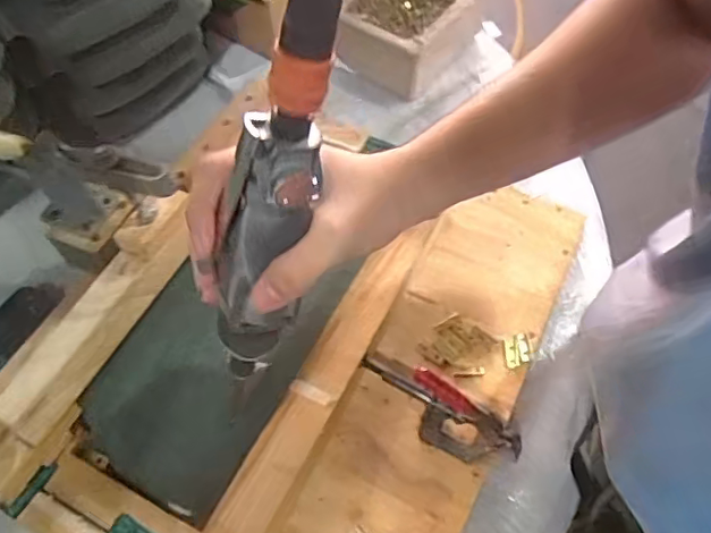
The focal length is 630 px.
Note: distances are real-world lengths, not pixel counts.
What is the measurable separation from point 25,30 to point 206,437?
436 mm

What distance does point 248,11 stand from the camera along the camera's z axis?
2.639 ft

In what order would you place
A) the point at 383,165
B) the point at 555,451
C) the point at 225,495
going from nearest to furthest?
the point at 383,165 → the point at 225,495 → the point at 555,451

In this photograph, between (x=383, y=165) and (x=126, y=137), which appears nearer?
(x=383, y=165)

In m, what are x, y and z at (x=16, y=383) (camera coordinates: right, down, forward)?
(-0.269, 0.093, 0.485)

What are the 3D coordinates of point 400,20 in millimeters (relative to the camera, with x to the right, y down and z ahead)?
(62, -337, 873)

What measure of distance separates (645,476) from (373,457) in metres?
0.251

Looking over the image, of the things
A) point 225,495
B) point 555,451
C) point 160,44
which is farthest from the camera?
point 160,44

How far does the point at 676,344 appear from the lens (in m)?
0.305

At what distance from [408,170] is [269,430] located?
0.898 ft

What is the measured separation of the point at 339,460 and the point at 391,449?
0.160ft

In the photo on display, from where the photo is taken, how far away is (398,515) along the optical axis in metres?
0.542

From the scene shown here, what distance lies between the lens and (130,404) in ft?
1.778

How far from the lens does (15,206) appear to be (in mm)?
723

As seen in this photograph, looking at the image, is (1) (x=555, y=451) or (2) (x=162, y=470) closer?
(2) (x=162, y=470)

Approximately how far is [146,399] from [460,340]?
0.990 feet

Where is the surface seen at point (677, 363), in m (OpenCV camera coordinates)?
(0.149, 0.045, 0.305)

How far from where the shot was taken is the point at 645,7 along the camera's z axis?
39.8 centimetres

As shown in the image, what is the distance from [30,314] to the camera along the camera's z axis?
65.0 cm

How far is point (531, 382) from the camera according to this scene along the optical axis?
0.612m

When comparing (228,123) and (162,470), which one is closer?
(162,470)

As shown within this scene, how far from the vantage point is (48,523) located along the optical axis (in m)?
0.496

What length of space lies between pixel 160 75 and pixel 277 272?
50.8 cm
